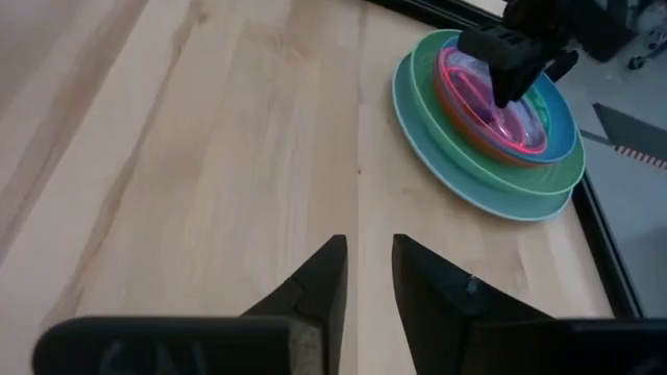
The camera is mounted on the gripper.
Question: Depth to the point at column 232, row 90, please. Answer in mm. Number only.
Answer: 327

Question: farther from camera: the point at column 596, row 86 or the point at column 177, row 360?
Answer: point at column 596, row 86

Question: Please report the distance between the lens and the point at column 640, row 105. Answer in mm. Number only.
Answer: 2712

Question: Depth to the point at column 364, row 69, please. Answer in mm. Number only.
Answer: 413

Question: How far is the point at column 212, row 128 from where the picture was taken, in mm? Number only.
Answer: 299

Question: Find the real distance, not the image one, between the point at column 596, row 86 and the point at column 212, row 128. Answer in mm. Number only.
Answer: 3262

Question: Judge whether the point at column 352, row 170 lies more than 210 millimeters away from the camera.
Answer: yes

